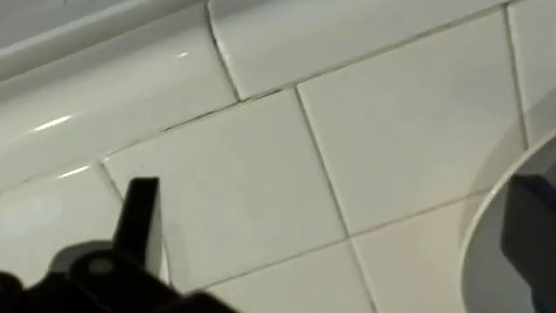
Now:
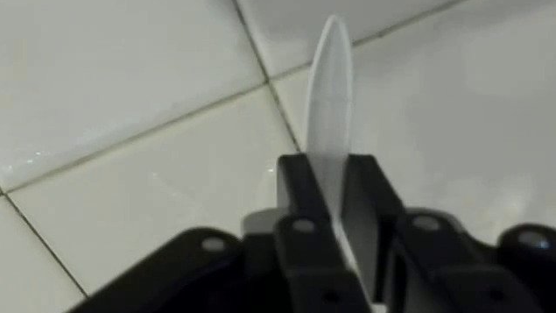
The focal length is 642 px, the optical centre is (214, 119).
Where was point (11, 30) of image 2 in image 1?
[26, 271]
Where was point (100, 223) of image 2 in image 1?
out of view
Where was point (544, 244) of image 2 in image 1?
on the gripper
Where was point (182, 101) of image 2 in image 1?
hidden
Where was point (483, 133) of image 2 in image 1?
out of view
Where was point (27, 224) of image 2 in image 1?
out of view
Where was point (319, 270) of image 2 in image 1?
on the gripper
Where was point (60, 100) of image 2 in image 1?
hidden
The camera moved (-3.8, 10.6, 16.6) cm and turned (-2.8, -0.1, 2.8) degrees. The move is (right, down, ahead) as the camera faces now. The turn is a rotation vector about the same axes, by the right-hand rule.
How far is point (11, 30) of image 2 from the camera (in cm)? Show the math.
Match in image 1: (26, 271)
Lens distortion: small
With the camera's turn undone = (26, 271) rotated by (2.8, 0.1, -2.8) degrees = (36, 247)
Shift in y = 247 - 30 = 217 px
Pixels from centre = 247 - 119 = 128 px
Depth = (focal length · move down - pixels from centre · move ahead) / shift = (642 · 10.6 - 128 · 16.6) / 217 = (6805.2 - 2124.8) / 217 = 4680.4 / 217 = 21.6 cm
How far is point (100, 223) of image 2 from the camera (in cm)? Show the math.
Match in image 1: out of view, so can't triangulate
Estimated depth ≈ 26.3 cm
